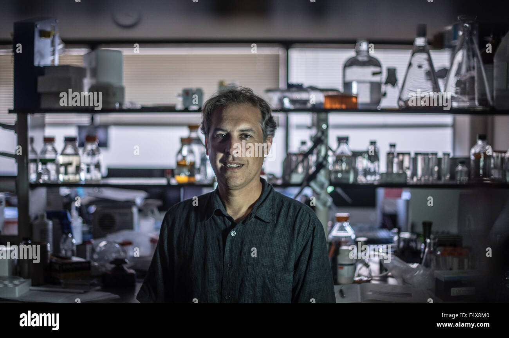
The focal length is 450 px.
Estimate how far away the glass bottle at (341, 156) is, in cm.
205.5
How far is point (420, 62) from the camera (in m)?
2.047
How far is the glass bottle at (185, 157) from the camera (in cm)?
210.4
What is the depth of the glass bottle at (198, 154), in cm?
217.2
